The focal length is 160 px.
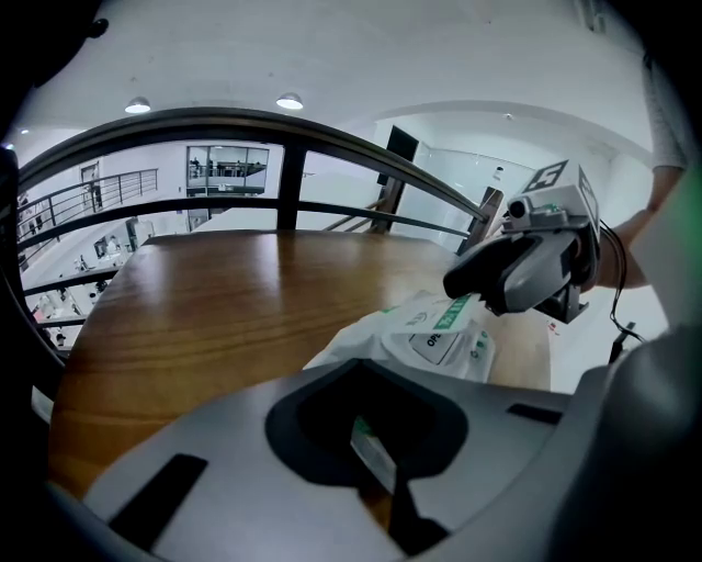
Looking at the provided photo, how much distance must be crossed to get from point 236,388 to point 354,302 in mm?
168

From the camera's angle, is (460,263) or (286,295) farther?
(286,295)

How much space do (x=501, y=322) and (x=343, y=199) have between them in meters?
2.192

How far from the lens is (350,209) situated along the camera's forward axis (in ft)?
1.879

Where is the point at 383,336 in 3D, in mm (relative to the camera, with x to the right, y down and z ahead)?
(24, 46, 131)

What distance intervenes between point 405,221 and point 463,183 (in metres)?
3.459

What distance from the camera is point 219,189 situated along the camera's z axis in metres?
4.698

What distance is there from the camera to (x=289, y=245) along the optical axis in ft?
1.084

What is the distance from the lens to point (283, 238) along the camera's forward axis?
1.159 feet

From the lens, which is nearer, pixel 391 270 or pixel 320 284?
pixel 320 284

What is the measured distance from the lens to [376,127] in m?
2.473

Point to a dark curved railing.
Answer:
(274, 120)

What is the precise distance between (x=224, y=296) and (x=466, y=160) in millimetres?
4458

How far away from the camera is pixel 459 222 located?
3100mm

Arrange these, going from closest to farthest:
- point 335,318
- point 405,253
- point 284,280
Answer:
point 335,318 → point 284,280 → point 405,253

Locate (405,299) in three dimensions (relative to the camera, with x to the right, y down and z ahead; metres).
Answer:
(0.084, 0.031, 0.268)

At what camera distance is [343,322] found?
193 millimetres

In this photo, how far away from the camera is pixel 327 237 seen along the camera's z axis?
424 millimetres

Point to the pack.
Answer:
[433,336]
